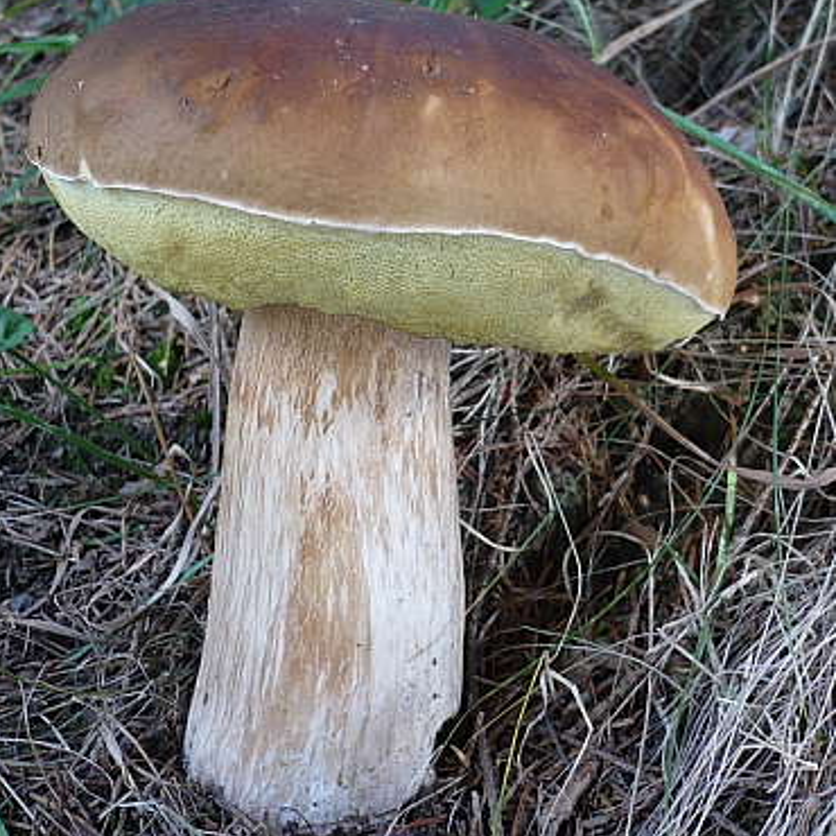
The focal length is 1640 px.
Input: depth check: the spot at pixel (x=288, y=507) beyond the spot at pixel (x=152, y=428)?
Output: nope
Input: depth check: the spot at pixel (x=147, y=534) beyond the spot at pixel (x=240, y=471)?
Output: yep
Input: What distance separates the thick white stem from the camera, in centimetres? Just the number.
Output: 38
